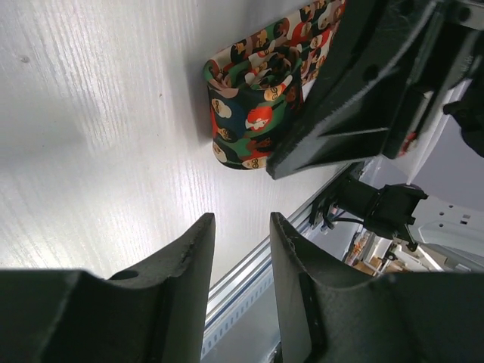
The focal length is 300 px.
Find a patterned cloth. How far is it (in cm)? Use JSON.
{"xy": [255, 79], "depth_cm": 21.0}
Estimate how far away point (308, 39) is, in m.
0.260
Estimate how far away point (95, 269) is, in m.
0.191
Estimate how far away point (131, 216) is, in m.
0.196
